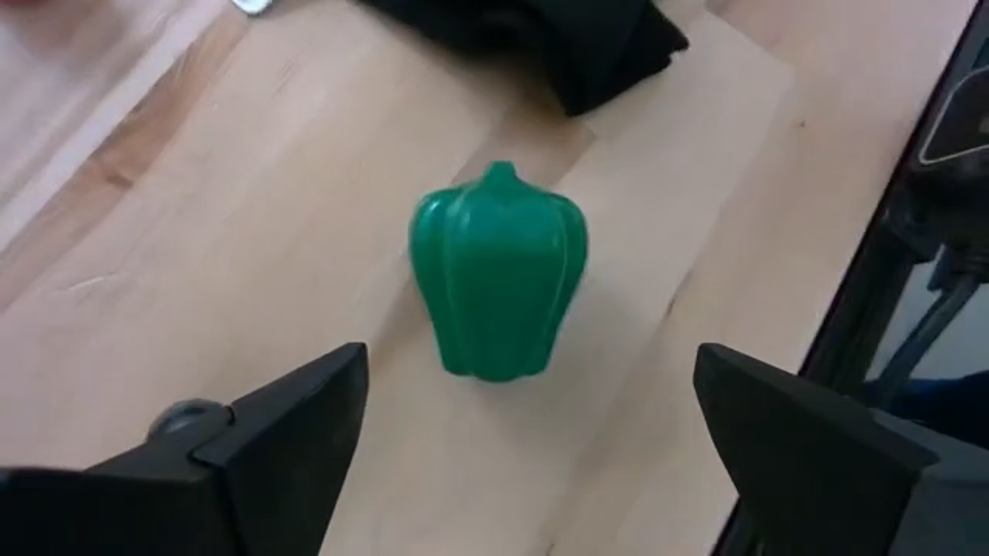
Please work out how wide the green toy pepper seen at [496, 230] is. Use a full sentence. The green toy pepper seen at [496, 230] is approximately 0.044 meters in width.
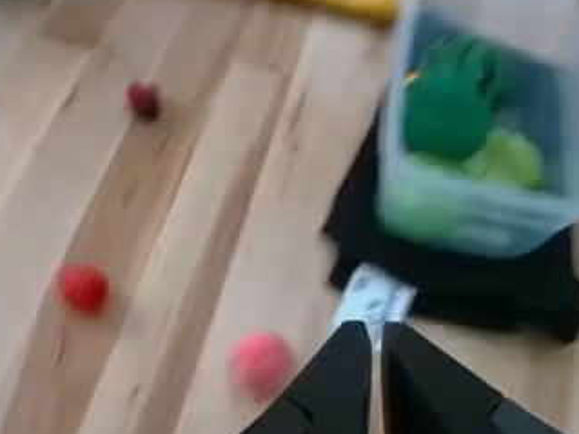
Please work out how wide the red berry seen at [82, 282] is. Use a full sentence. The red berry seen at [82, 282] is approximately 0.023 meters in width.
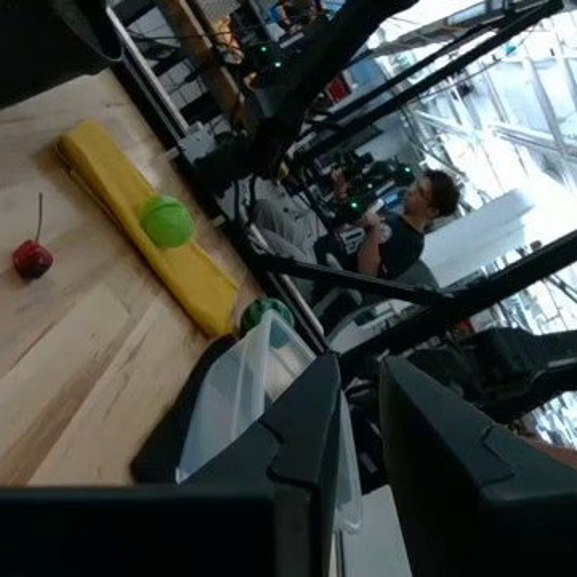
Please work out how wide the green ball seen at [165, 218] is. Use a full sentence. The green ball seen at [165, 218] is approximately 0.052 meters in width.
